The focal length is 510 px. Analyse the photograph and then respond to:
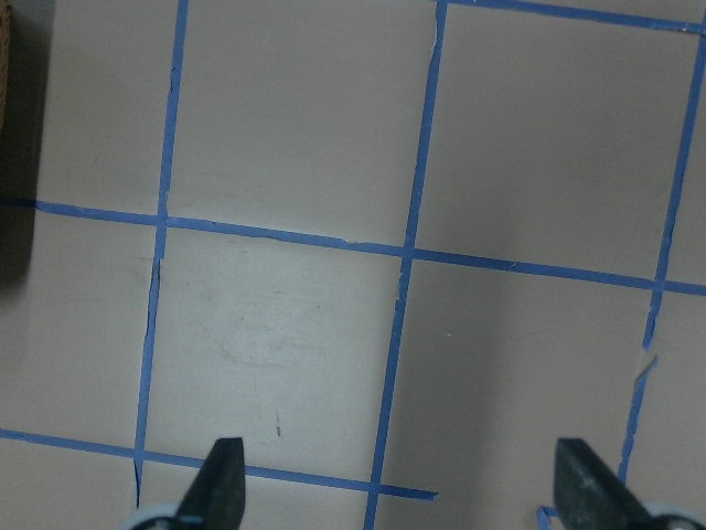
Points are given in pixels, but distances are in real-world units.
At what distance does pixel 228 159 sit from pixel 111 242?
0.140 m

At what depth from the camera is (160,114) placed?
482mm

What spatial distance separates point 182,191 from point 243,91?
0.364 feet

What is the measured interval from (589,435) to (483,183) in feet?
0.878

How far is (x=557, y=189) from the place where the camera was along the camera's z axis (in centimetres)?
47.9

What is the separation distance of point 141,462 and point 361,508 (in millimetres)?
226

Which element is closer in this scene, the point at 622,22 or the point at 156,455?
the point at 622,22

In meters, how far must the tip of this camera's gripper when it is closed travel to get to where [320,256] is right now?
0.340

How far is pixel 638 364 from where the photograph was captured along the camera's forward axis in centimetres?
49.2

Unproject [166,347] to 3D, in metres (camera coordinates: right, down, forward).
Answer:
(-0.189, 0.082, 0.503)

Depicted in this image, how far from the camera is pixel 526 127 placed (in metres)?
0.474

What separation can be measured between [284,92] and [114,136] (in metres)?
0.168

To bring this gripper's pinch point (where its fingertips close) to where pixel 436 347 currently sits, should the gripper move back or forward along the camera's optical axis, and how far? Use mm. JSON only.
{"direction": "forward", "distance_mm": 335}

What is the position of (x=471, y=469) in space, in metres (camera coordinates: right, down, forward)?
(0.113, 0.204, 0.506)

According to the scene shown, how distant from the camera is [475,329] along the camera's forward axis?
1.617 feet

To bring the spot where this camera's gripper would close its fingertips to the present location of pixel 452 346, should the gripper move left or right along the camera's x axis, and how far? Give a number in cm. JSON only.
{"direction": "right", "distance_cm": 8.0}

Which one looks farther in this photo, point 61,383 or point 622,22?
point 61,383

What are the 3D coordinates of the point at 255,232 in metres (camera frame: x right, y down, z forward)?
(-0.098, -0.030, 0.490)

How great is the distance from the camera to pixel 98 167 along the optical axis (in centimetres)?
48.8

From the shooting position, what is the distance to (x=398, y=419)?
0.503 metres

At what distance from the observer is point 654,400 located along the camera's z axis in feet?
1.625

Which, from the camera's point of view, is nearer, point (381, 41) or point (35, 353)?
point (381, 41)

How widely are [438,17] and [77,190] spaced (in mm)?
378

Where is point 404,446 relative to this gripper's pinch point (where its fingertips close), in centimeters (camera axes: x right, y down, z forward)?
(3.4, 12.2, 34.5)

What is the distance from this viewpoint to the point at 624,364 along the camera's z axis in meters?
0.493
